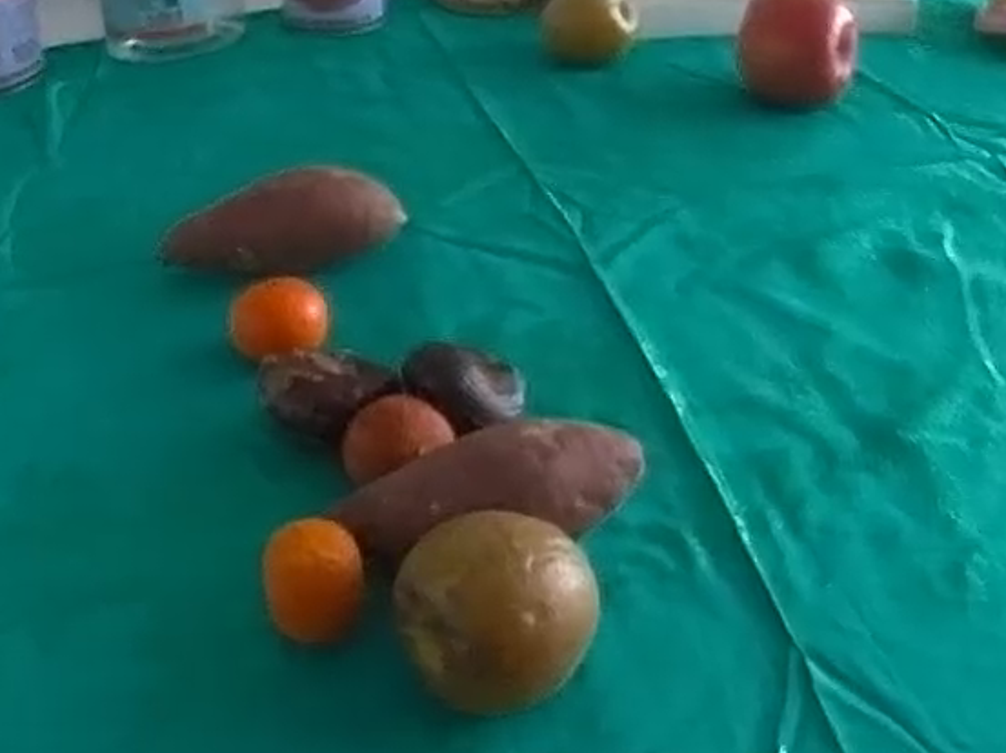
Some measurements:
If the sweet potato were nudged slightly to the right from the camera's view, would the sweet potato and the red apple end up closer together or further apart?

closer together

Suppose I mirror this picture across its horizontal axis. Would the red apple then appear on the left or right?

right

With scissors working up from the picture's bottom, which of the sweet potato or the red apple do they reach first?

the sweet potato

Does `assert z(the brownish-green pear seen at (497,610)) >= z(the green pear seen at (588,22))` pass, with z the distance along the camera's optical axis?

no

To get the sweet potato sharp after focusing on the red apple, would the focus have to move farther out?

no

